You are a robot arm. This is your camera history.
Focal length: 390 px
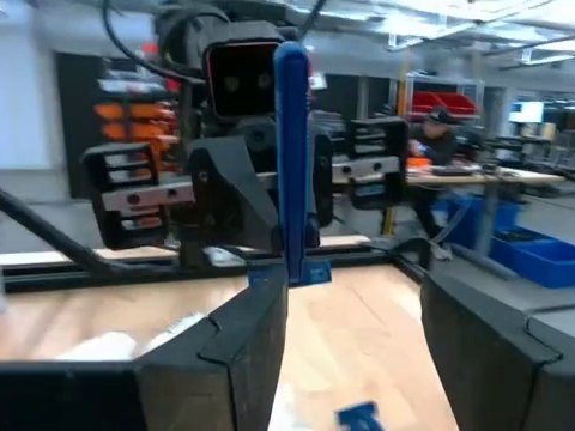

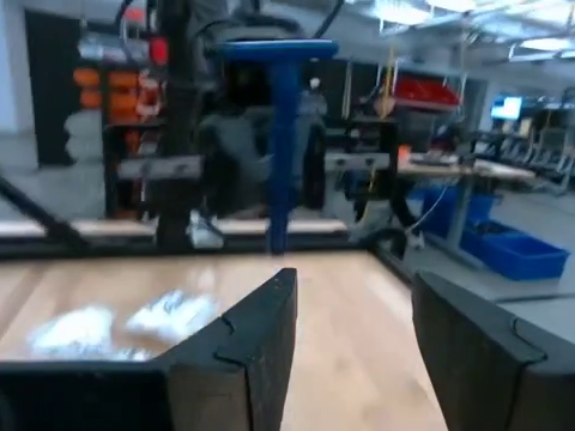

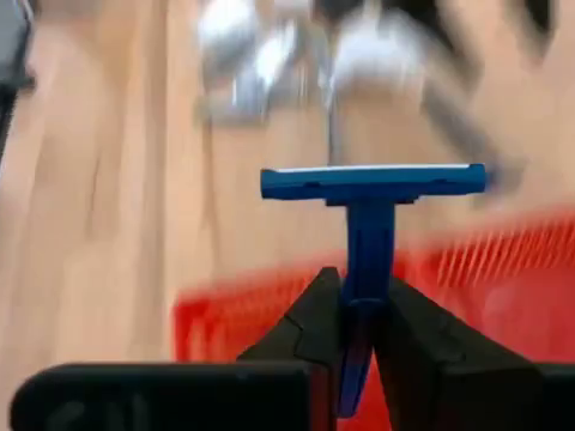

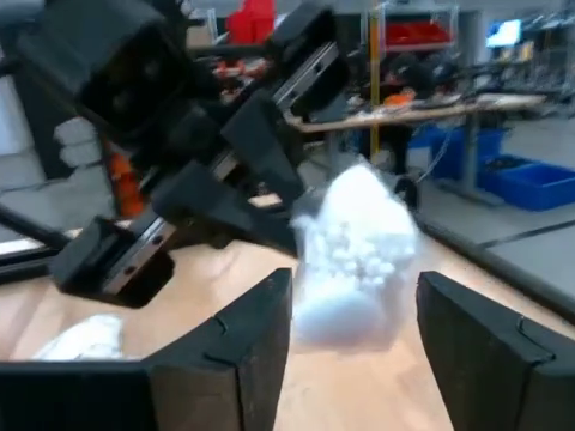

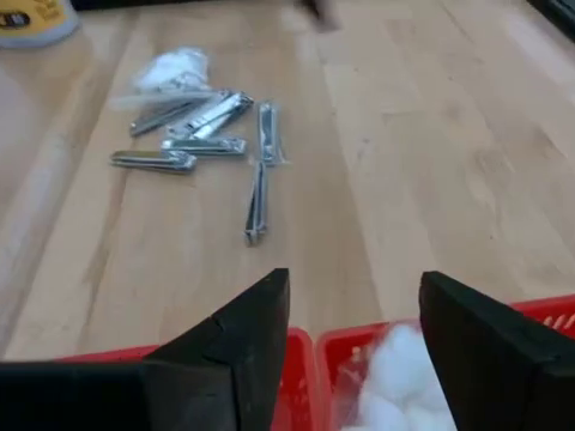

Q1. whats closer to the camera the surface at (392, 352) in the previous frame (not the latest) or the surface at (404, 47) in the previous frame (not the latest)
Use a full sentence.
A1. Measured from the camera, the closer of the surface at (392, 352) in the previous frame (not the latest) and the surface at (404, 47) in the previous frame (not the latest) is the surface at (392, 352) in the previous frame (not the latest).

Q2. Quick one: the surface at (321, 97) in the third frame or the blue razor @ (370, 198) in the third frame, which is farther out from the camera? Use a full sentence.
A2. Of the blue razor @ (370, 198) in the third frame and the surface at (321, 97) in the third frame, the more remote from the camera is the surface at (321, 97) in the third frame.

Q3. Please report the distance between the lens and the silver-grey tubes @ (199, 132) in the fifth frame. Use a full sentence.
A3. Looking through the camera, the silver-grey tubes @ (199, 132) in the fifth frame is about 37 cm away.

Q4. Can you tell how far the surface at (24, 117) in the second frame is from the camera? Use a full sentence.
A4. The camera sees the surface at (24, 117) in the second frame at a depth of 444 cm.

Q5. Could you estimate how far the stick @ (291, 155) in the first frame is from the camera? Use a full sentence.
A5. The distance from the camera to the stick @ (291, 155) in the first frame comes out to 12 cm.

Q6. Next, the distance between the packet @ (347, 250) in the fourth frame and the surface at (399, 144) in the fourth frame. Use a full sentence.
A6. The real-world distance between the packet @ (347, 250) in the fourth frame and the surface at (399, 144) in the fourth frame is approximately 310 cm.

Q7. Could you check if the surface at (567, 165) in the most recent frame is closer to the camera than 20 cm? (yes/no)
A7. no

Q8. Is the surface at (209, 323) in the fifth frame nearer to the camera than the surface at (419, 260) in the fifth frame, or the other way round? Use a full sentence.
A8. Between the surface at (419, 260) in the fifth frame and the surface at (209, 323) in the fifth frame, the one more in the foreground is the surface at (209, 323) in the fifth frame.

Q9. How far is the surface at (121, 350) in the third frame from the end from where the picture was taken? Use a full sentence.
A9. Seen from the camera, the surface at (121, 350) in the third frame from the end lies at a depth of 30 cm.

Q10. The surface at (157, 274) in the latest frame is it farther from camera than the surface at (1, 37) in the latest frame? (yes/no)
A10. no

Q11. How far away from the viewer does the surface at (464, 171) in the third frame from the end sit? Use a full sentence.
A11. The distance between the lens and the surface at (464, 171) in the third frame from the end is 7 cm.

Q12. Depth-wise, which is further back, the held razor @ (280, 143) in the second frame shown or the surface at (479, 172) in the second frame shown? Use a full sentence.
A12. As for the held razor @ (280, 143) in the second frame shown and the surface at (479, 172) in the second frame shown, the farther away is the surface at (479, 172) in the second frame shown.

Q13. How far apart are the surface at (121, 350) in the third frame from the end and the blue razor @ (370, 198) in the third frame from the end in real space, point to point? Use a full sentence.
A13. The straight-line distance between the surface at (121, 350) in the third frame from the end and the blue razor @ (370, 198) in the third frame from the end is 29 cm.

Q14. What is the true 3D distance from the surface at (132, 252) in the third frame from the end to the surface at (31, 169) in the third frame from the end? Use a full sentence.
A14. The distance from the surface at (132, 252) in the third frame from the end to the surface at (31, 169) in the third frame from the end is 16 cm.

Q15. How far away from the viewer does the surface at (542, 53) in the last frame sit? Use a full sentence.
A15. The surface at (542, 53) in the last frame is at a depth of 42 cm.

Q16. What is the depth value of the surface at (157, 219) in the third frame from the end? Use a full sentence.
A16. The surface at (157, 219) in the third frame from the end sits 35 cm from the camera.

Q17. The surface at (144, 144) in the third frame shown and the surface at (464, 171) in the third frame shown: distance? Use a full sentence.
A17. A straight line from the surface at (144, 144) in the third frame shown to the surface at (464, 171) in the third frame shown would be 37 cm long.

